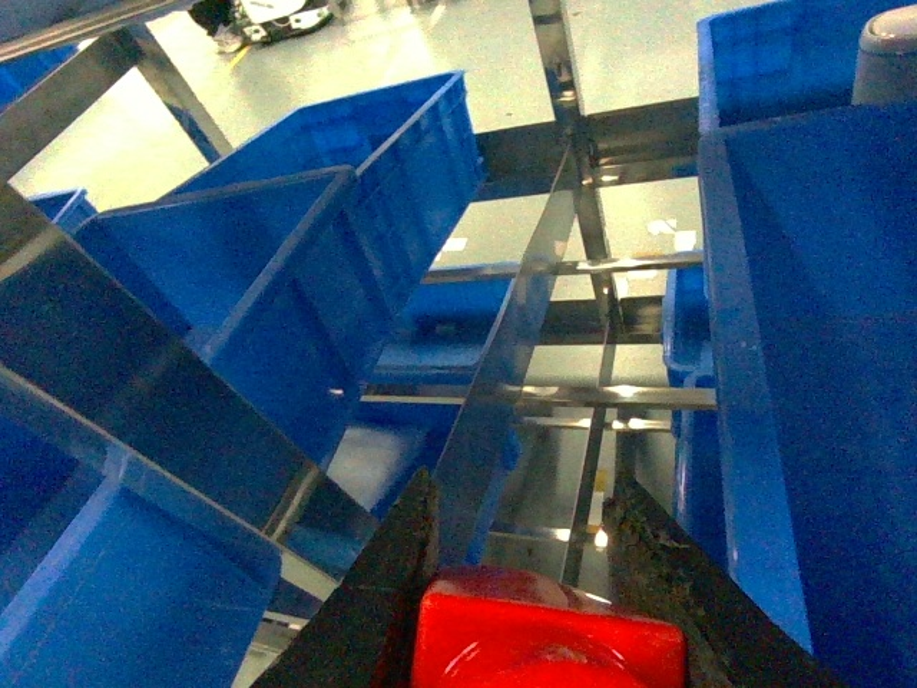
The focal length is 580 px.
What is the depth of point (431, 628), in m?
0.071
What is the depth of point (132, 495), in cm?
30.2
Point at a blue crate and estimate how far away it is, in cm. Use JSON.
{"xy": [797, 254], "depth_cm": 43.9}
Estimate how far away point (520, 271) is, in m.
0.592
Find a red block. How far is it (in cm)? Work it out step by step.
Position in the image: (497, 627)
Edge pixels: (419, 627), (677, 627)
Span in pixels = 677 - 419 = 258 px
True span: about 3.2 cm
Distance = focal length * true span / span in pixels = 580 * 3.2 / 258 = 7.2 cm
